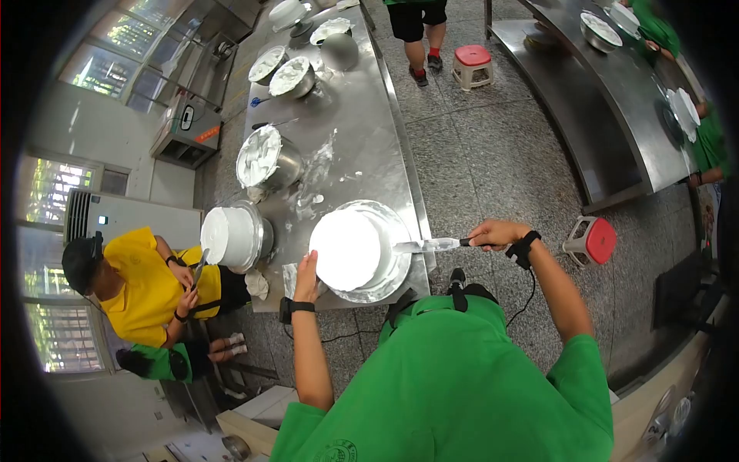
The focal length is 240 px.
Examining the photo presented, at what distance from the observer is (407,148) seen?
130.3 cm

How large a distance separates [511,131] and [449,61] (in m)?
0.76

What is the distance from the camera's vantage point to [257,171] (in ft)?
2.33

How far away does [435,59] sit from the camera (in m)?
1.28

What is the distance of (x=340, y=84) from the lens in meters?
0.85

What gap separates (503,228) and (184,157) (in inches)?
117.57

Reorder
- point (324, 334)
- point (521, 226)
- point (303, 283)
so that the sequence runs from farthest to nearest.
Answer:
point (324, 334) > point (303, 283) > point (521, 226)

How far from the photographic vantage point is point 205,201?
2.02m

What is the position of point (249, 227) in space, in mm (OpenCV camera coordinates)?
(-445, -26, 747)

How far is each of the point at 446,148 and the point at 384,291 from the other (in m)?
1.16

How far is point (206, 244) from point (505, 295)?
5.071 ft

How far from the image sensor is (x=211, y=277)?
2.891ft

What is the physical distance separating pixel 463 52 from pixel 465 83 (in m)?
0.23

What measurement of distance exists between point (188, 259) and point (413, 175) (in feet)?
4.05

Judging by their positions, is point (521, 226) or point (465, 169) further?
point (465, 169)

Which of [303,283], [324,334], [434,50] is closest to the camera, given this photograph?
[303,283]

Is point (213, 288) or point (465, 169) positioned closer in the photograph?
point (213, 288)

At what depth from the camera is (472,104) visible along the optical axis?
136.2 cm

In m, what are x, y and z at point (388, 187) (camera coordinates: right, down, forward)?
(0.041, -0.157, 0.765)

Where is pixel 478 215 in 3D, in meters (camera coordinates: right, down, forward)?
(0.617, -0.121, 1.333)

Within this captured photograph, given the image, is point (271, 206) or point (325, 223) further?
point (271, 206)

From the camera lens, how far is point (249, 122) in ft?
3.34

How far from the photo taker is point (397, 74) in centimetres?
153.9
